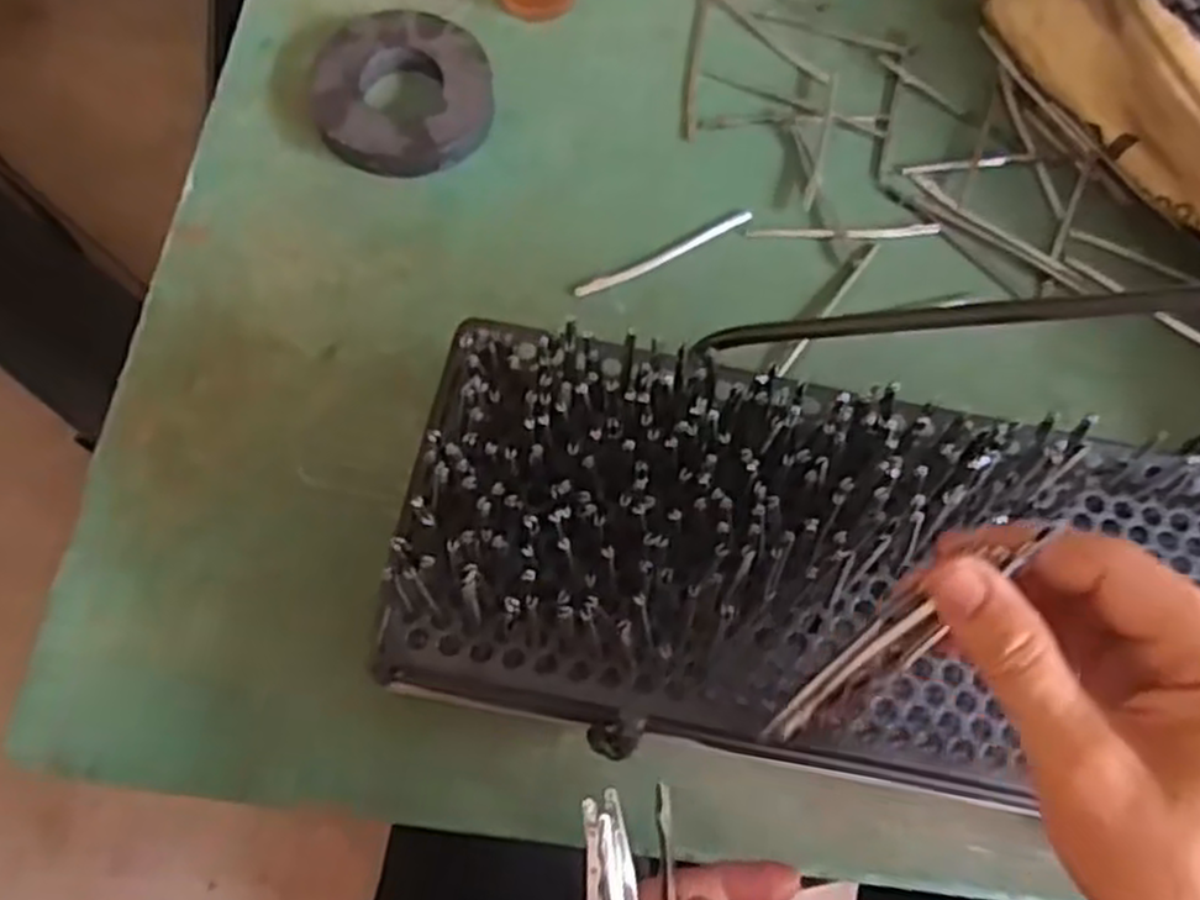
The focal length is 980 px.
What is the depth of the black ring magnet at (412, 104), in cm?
52.4
